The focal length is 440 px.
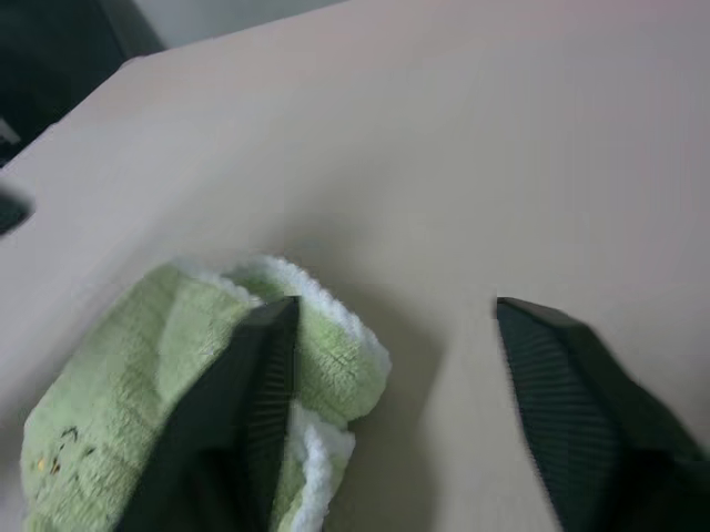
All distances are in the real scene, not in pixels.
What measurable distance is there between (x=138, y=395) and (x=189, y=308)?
4.3cm

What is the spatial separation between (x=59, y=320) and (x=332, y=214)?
23.3 cm

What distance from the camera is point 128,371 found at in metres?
0.196

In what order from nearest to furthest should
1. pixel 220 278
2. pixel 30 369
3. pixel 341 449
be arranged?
pixel 341 449
pixel 220 278
pixel 30 369

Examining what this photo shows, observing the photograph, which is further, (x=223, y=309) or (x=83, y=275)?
(x=83, y=275)

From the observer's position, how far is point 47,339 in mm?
328

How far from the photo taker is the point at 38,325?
34.5 centimetres

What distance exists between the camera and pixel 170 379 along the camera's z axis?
0.189m

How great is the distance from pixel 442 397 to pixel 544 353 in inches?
4.19

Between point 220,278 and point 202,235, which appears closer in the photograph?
point 220,278

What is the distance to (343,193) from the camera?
0.291m

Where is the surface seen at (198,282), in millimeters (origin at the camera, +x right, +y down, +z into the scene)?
(-74, 8, 213)

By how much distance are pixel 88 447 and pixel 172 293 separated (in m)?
0.075

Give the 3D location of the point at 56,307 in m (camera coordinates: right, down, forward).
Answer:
(-0.237, 0.033, 0.350)

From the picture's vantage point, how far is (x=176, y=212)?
1.192 feet

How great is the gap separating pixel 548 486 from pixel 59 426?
0.666 ft

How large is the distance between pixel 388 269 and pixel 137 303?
129 mm

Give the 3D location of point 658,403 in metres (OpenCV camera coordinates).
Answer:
(0.045, 0.020, 0.064)

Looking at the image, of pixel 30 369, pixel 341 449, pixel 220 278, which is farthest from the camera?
pixel 30 369

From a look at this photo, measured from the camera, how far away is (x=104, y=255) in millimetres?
368

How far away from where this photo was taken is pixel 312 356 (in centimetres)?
17.4

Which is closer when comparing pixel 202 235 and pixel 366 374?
pixel 366 374

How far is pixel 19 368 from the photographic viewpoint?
1.050 feet
